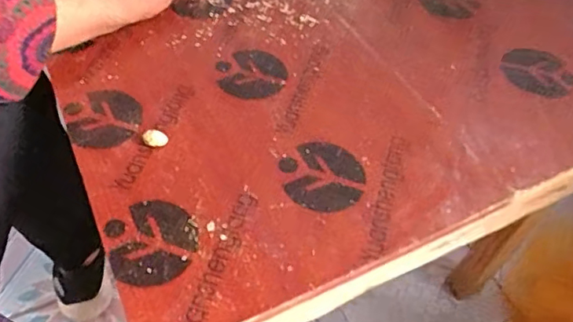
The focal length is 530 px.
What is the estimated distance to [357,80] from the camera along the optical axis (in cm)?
53.3

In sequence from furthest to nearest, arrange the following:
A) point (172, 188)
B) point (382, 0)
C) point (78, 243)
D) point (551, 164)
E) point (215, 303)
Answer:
point (78, 243) > point (382, 0) > point (551, 164) > point (172, 188) > point (215, 303)

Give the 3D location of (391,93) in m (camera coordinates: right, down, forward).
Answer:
(0.102, -0.068, 0.528)

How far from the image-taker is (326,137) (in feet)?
1.575

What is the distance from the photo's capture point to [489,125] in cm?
50.8

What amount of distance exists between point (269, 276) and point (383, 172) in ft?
0.464

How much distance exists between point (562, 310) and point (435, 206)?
610mm

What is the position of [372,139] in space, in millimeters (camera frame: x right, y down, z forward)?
(77, -20, 485)

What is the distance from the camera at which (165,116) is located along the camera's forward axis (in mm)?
471

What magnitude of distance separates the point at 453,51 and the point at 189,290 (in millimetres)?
387

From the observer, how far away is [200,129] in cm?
46.9

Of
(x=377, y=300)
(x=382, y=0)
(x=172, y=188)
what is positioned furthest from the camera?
(x=377, y=300)

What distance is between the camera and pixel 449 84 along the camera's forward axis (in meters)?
0.543

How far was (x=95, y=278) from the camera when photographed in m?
0.809

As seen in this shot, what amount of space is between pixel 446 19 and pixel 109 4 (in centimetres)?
38.6

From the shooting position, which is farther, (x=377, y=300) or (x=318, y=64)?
(x=377, y=300)

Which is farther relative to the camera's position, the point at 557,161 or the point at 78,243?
the point at 78,243

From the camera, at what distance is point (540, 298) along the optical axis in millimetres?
927

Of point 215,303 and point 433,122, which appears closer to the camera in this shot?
point 215,303

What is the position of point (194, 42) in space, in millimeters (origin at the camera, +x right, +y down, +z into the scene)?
(-95, -123, 539)

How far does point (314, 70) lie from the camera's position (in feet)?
1.756

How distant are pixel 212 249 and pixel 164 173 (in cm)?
7.9

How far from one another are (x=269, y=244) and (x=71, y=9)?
275 mm
